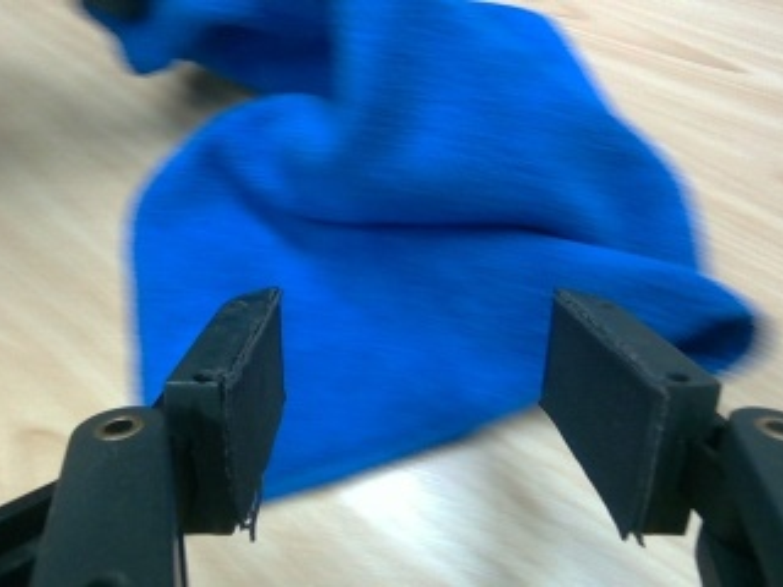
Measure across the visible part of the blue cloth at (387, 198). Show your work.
Actual size ~ 15.3 cm
Edges: (134, 271), (628, 129)
Size in pixels = sqrt((628 - 134)**2 + (271 - 129)**2) = 514 px
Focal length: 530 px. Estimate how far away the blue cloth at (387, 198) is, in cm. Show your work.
Distance = focal length * actual size / size in pixels = 530 * 15.3 / 514 = 15.8 cm
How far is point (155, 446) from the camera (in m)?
0.062
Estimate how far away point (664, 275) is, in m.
0.130
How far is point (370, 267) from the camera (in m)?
0.160
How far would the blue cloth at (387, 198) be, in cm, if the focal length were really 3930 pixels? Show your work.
Distance = focal length * actual size / size in pixels = 3930 * 15.3 / 514 = 117.0 cm
